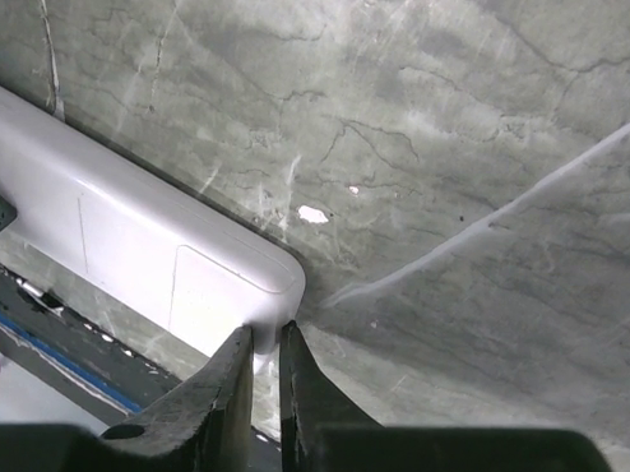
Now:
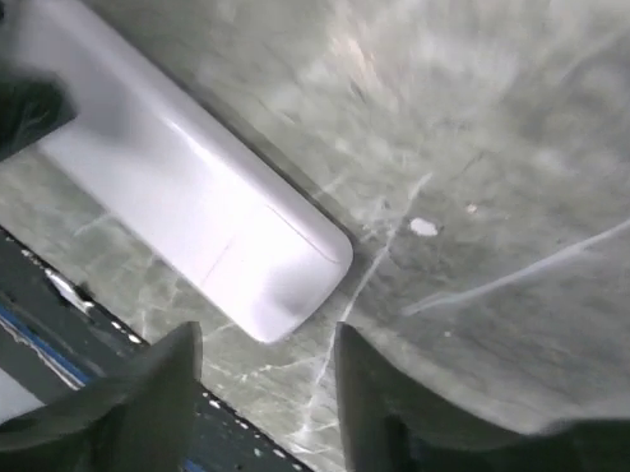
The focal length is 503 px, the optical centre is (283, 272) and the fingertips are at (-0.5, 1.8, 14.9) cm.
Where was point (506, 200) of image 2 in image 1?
[387, 177]
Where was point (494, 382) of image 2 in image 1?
[435, 372]
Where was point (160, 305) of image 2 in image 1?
[114, 306]
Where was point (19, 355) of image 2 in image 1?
[27, 355]
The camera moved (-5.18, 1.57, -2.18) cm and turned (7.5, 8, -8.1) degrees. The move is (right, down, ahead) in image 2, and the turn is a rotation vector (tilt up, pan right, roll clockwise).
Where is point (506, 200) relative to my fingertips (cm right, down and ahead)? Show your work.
In image 1: (387, 177)
Lens distortion: small
Corrected for the turn = (387, 177) rotated by (-7.5, -8, 8.1) degrees = (322, 255)
Shift in x = 322 - 506 = -184 px
Pixels from centre = 322 - 283 = 39 px
Depth = (focal length · move right - pixels from centre · move ahead) / shift = (503 · (-5.18) - 39 · (-2.18)) / (-184) = (-2605.54 - (-85.02)) / (-184) = -2520.52 / (-184) = 13.7 cm
Right of the camera = (x - centre x) · depth / focal length = (506 - 283) · 13.7 / 503 = 6.1 cm
Down from the camera = (y - centre y) · depth / focal length = (200 - 272) · 13.7 / 503 = -2.0 cm
Offset = (right, down, depth) - fingertips = (6.1, -2.0, 13.7) - (-0.5, 1.8, 14.9) = (6.6, -3.8, -1.2) cm
Between the fingers? no
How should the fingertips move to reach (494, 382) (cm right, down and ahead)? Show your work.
In image 1: (435, 372)
Lens distortion: small
Corrected for the turn = (435, 372) rotated by (-7.5, -8, 8.1) degrees = (345, 454)
Shift in x = 345 - 494 = -149 px
Pixels from centre = 345 - 283 = 62 px
Depth = (focal length · move right - pixels from centre · move ahead) / shift = (503 · (-5.18) - 62 · (-2.18)) / (-149) = (-2605.54 - (-135.16)) / (-149) = -2470.38 / (-149) = 16.6 cm
Right of the camera = (x - centre x) · depth / focal length = (494 - 283) · 16.6 / 503 = 7.0 cm
Down from the camera = (y - centre y) · depth / focal length = (382 - 272) · 16.6 / 503 = 3.6 cm
Offset = (right, down, depth) - fingertips = (7.0, 3.6, 16.6) - (-0.5, 1.8, 14.9) = (7.5, 1.8, 1.7) cm
Between the fingers? no
